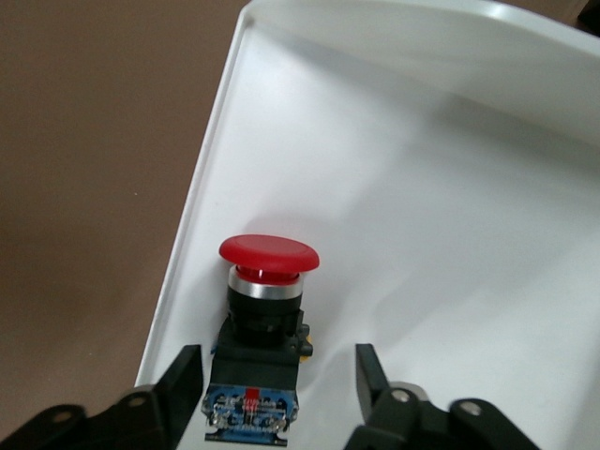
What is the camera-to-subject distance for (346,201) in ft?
0.527

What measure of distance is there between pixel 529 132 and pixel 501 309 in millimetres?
83

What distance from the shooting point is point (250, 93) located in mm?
151

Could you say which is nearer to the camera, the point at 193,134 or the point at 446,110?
the point at 446,110

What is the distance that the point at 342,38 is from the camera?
141 mm

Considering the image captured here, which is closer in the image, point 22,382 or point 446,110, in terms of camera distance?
point 446,110

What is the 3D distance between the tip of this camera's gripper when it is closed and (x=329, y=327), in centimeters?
2.7

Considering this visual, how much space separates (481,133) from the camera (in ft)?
0.526

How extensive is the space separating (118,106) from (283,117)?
0.197 m

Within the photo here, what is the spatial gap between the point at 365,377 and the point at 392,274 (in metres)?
0.052

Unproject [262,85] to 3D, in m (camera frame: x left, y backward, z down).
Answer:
(0.016, -0.151, -0.059)

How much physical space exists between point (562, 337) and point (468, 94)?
127 millimetres

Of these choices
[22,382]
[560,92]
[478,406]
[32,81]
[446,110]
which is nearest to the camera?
[478,406]

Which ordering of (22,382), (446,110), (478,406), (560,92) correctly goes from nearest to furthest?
(478,406)
(560,92)
(446,110)
(22,382)

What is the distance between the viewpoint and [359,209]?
0.162 metres

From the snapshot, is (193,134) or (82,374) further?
(82,374)

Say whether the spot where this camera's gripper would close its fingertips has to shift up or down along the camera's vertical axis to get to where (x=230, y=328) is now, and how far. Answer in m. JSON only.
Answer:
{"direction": "up", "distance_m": 0.019}

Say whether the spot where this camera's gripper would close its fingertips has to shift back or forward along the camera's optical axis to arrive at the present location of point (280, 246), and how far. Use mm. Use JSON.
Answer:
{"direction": "back", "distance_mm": 22}

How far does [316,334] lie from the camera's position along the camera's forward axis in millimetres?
168

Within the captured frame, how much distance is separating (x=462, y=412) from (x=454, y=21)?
11.2 centimetres

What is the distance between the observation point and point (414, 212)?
0.164 meters

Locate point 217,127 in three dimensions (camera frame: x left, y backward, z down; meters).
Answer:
(0.036, -0.153, -0.042)

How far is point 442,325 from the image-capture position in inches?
6.76

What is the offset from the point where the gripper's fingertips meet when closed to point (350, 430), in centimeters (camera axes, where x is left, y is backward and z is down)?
(-3.4, -1.2, 4.0)

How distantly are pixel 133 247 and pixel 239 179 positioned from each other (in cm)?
18.8

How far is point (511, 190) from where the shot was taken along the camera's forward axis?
0.540ft

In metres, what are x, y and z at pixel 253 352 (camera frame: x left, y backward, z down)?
(0.018, -0.135, 0.047)
